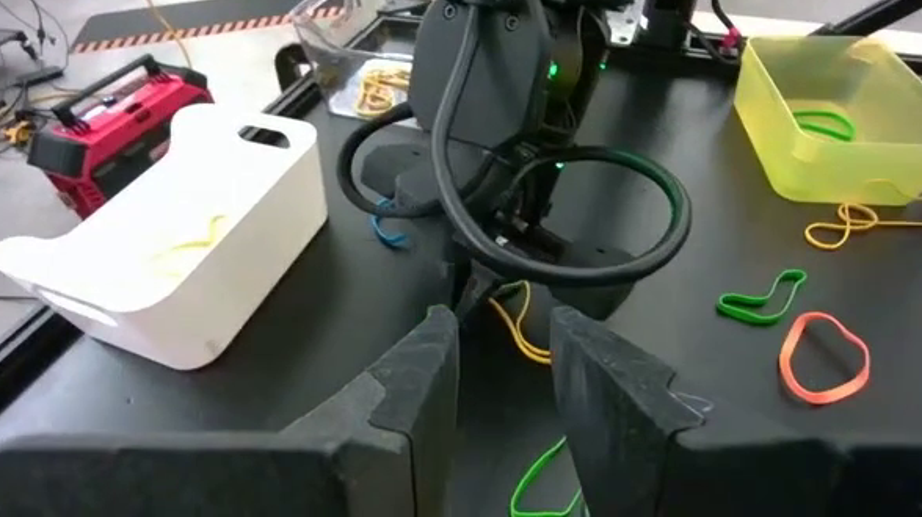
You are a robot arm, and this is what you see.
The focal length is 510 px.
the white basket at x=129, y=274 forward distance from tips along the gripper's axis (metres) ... 0.254
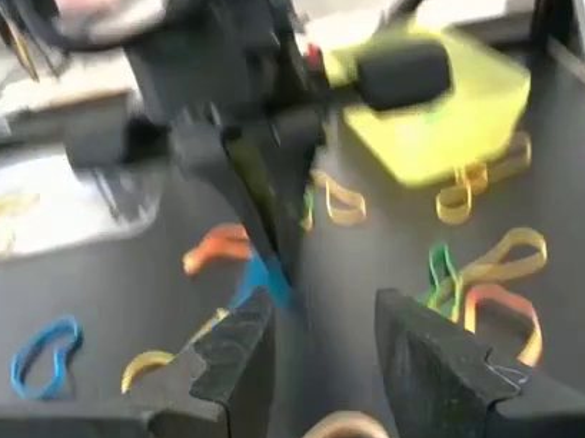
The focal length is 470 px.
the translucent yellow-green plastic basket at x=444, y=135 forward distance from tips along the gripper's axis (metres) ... 0.288
